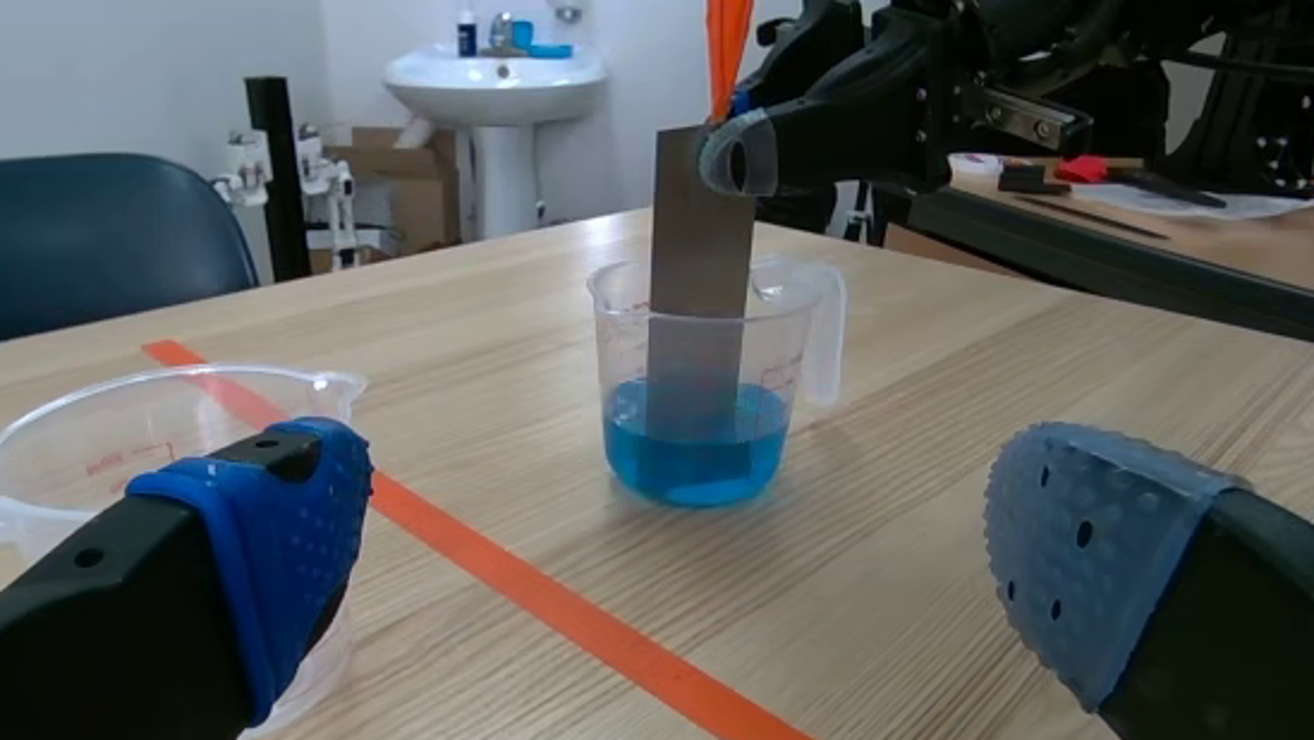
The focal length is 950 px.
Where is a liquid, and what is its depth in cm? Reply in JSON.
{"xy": [716, 453], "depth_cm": 37.3}
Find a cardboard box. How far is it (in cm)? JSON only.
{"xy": [420, 173], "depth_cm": 255.2}
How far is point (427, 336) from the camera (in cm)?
58.0
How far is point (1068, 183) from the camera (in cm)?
101.1
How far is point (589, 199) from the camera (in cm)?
272.3
